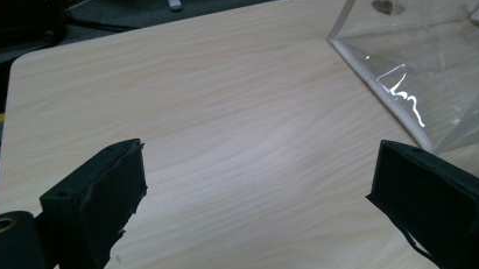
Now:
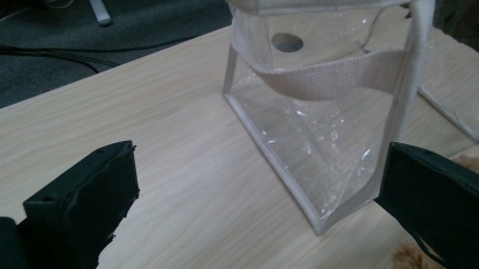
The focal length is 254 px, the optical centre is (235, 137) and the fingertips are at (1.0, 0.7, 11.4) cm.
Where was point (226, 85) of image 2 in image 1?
[334, 31]
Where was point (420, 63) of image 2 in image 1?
out of view
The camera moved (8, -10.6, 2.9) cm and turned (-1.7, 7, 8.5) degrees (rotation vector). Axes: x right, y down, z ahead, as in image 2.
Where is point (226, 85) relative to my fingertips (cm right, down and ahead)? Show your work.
Match in image 1: (334, 31)
Lens distortion: small
With the camera's turn undone = (334, 31) rotated by (1.7, -7, -8.5) degrees = (284, 15)
Shift in y = 15 - 85 = -70 px
Pixels from centre = 15 - 137 = -122 px
Depth = (focal length × move down - pixels from centre × move ahead) / shift = (254 × (-10.6) - (-122) × 2.9) / (-70) = (-2692.4 - (-353.8)) / (-70) = -2338.6 / (-70) = 33.4 cm
Right of the camera = (x - centre x) × depth / focal length = (226 - 235) × 33.4 / 254 = -1.2 cm
Down from the camera = (y - centre y) × depth / focal length = (85 - 137) × 33.4 / 254 = -6.8 cm
From the fingertips = (right, down, depth) - fingertips = (-1.2, -6.8, 33.4) - (1.0, 0.7, 11.4) = (-2.2, -7.5, 22.0) cm
Between the fingers? no
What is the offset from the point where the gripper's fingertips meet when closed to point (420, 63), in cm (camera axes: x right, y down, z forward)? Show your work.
Match in image 1: out of view, so can't triangulate
Depth ≈ 12.4 cm
Right of the camera = (x - centre x) × depth / focal length = (420 - 235) × 12.4 / 254 = 9.0 cm
Down from the camera = (y - centre y) × depth / focal length = (63 - 137) × 12.4 / 254 = -3.6 cm
From the fingertips = (right, down, depth) - fingertips = (9.0, -3.6, 12.4) - (1.0, 0.7, 11.4) = (8.0, -4.3, 1.0) cm
Between the fingers? no
